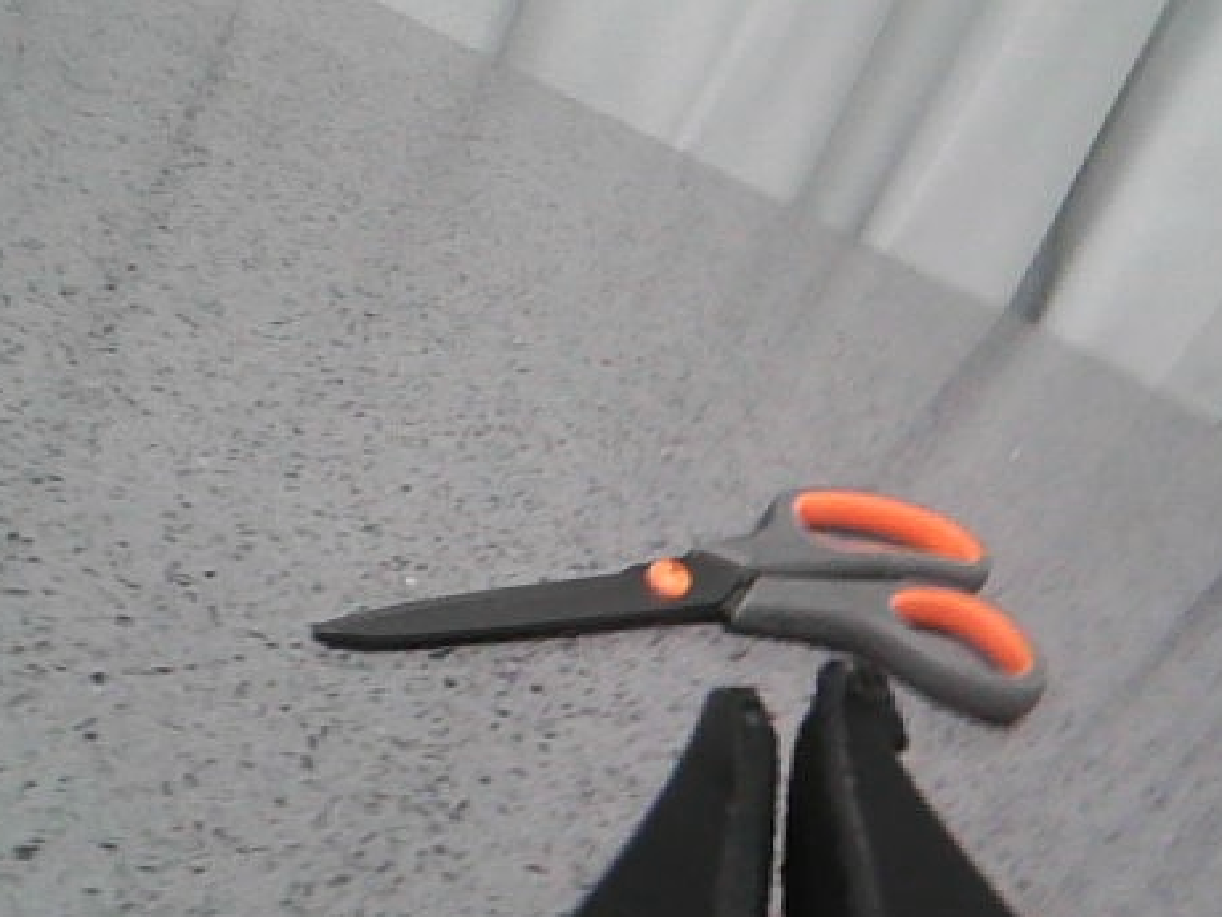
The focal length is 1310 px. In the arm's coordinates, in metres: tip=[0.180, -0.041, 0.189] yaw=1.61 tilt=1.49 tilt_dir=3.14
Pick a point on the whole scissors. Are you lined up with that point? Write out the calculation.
Whole scissors: pixel (739, 599)
Going straight down, the gripper lands: below the image
Offset right in the image ≈ 0.033 m
Offset up in the image ≈ 0.154 m
Image right, in the arm's axes = (cos(yaw), sin(yaw)) = (cos(1.61), sin(1.61)) = (-0.039, 0.999)
Image up, in the arm's axes = (-sin(yaw), cos(yaw)) = (-0.999, -0.039)
Move = offset right · image right + offset up · image up = 0.033 · (-0.039, 0.999) + 0.154 · (-0.999, -0.039) = (-0.155, 0.027) m
Target = tip + move = (0.180, -0.041) + (-0.155, 0.027) = (0.025, -0.014) m
Length of the move = √((-0.155)² + 0.027²) = 0.157 m
Lined up (within 0.02 m)? 0.157 ≥ 0.02, so no
